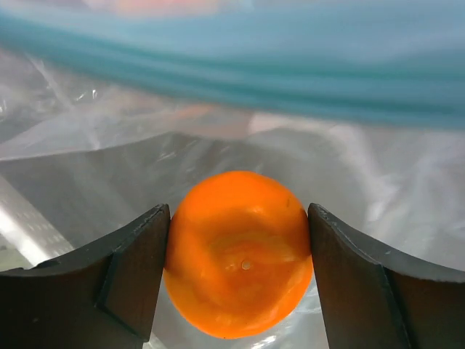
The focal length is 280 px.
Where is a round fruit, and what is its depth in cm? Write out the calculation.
Location: (238, 254)
Endpoints: (165, 263), (308, 245)
Size in pixels = √((308 − 165)² + (263 − 245)²) = 144 px
Physical size ≈ 6.8 cm
Depth = focal length × physical size / size in pixels = 280 × 6.8 / 144 = 13.2 cm
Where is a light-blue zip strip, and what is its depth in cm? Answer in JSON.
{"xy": [232, 73], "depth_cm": 24.9}
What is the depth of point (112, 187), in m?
0.234
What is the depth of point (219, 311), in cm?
12.6
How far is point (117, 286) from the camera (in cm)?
8.5
